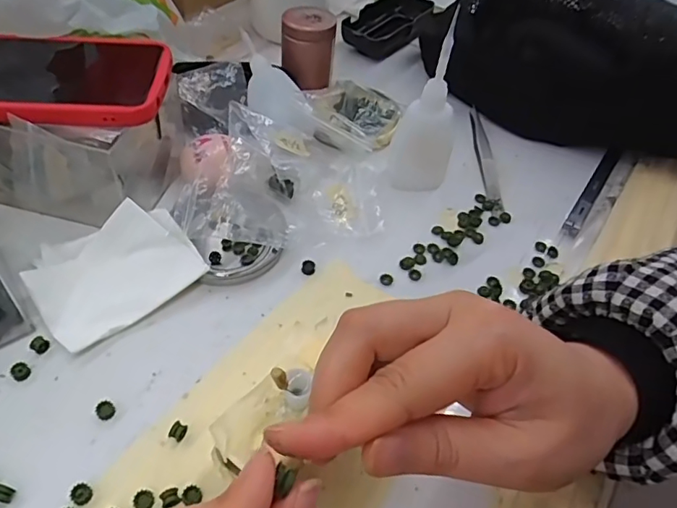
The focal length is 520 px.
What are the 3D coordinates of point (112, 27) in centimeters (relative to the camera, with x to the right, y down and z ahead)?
(-17.1, -17.1, 38.8)

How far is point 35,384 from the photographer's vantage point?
267mm

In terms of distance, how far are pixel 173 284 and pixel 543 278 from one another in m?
0.233

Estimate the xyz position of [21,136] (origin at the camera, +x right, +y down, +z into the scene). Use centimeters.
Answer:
(-18.4, -6.8, 29.6)

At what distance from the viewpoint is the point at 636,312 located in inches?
9.06

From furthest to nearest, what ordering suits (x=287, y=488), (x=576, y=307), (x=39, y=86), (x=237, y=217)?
(x=39, y=86)
(x=237, y=217)
(x=576, y=307)
(x=287, y=488)

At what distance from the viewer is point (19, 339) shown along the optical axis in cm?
28.0

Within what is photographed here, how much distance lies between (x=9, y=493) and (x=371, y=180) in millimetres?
282

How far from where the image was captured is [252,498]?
5.54 inches

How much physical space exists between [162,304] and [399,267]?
0.490 ft

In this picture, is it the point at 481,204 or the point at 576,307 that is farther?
the point at 481,204

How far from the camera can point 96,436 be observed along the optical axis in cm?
25.2

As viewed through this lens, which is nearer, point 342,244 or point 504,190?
point 342,244

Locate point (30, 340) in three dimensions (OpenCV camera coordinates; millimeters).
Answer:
(-169, 47, 281)

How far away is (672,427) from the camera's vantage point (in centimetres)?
21.9

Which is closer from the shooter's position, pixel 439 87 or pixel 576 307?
pixel 576 307

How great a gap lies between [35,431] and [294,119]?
25.8cm

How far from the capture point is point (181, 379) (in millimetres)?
278

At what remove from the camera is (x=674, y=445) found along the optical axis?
21.6 centimetres

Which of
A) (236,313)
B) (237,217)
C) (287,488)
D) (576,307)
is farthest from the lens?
(237,217)

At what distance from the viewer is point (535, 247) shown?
14.27 inches

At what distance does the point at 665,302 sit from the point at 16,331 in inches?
12.66
